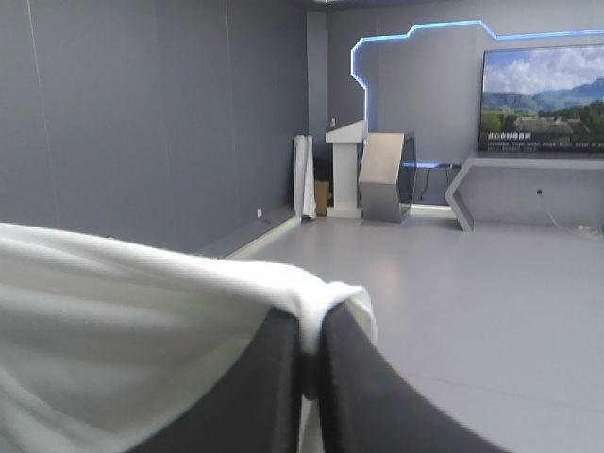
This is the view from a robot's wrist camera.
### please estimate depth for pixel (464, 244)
456.4 cm

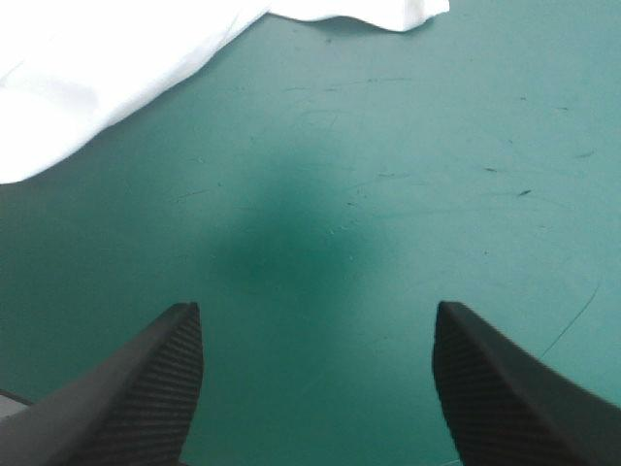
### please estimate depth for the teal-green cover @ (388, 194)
21.9 cm

